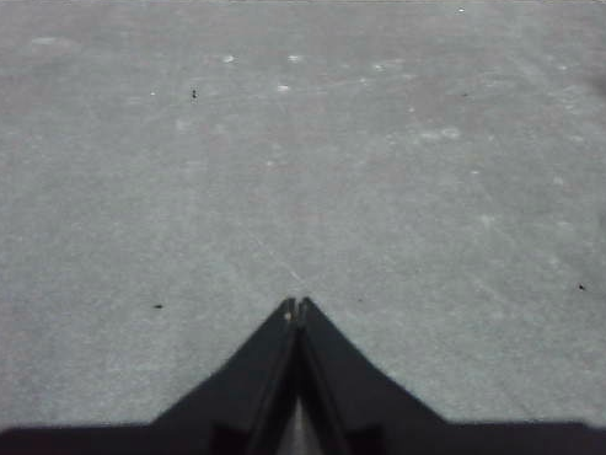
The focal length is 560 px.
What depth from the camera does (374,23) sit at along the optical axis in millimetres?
618

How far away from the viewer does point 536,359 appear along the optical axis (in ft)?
0.85

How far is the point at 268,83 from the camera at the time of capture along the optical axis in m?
0.48

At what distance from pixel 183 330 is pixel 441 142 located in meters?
0.25

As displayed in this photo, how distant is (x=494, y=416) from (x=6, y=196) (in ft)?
0.96

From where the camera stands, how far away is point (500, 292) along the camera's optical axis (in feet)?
0.95

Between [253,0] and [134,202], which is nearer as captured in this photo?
[134,202]

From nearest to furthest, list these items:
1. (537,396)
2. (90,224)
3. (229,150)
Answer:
(537,396) → (90,224) → (229,150)

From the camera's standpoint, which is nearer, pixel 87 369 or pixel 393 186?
pixel 87 369

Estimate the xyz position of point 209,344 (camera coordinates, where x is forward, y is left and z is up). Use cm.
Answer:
(25.6, 4.2, -5.3)

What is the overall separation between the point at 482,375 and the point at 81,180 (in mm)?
261

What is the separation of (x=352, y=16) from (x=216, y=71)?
0.22 m

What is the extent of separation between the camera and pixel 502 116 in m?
0.45

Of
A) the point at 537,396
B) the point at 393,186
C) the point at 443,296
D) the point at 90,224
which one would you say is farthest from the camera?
the point at 393,186

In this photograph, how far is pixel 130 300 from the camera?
275 millimetres

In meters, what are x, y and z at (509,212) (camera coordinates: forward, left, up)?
(0.347, -0.128, 0.010)

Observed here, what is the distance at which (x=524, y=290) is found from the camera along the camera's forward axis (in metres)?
0.29

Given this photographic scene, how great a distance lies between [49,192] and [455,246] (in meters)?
0.24

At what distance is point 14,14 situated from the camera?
1.951 ft

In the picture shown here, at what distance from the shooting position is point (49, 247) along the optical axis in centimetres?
30.2

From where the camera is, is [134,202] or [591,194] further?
[591,194]

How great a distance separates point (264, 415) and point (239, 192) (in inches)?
10.67

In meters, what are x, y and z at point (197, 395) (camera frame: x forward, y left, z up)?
(0.088, 0.016, -0.026)
